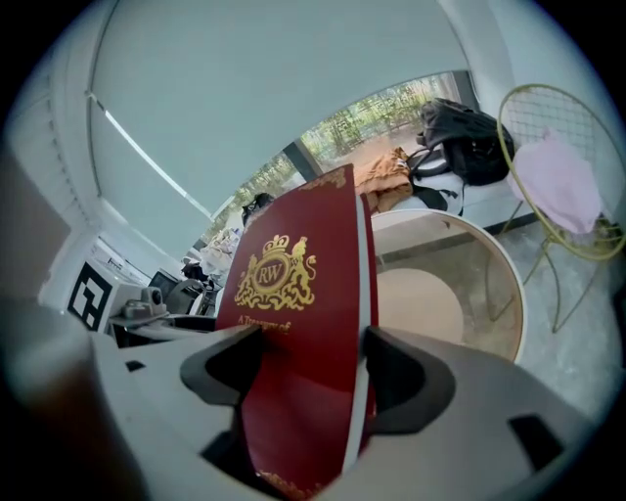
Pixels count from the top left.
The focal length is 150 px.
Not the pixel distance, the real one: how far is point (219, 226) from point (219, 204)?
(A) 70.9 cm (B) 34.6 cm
A
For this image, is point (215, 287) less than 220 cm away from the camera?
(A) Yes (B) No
A
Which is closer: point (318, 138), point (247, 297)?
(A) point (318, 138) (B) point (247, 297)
B
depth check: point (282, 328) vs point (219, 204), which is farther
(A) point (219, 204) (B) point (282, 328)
A
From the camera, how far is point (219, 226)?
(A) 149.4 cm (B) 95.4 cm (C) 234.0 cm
A
